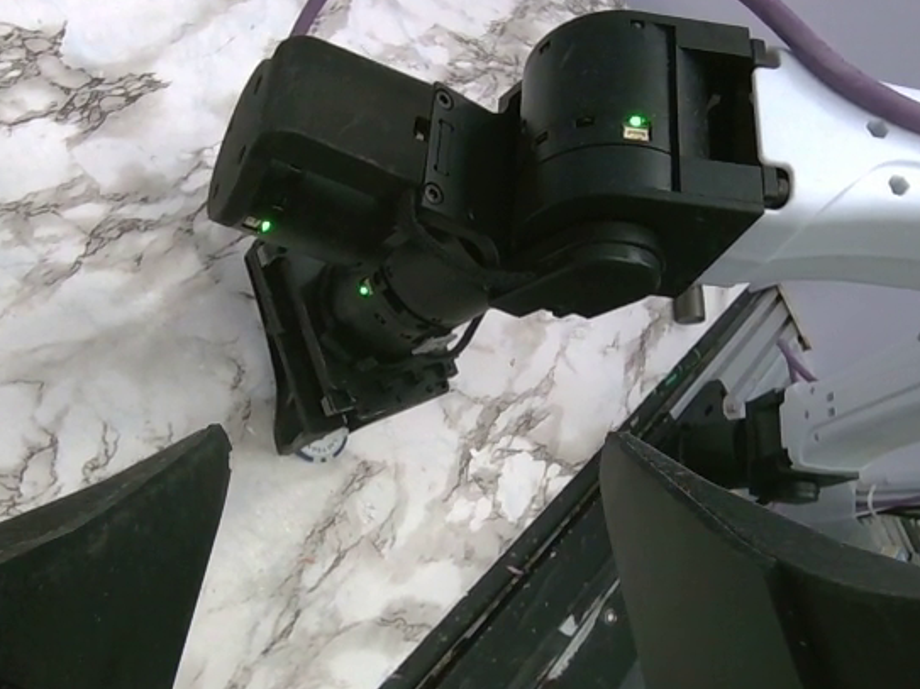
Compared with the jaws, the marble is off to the left.
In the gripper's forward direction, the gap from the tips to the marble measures 6.1in.
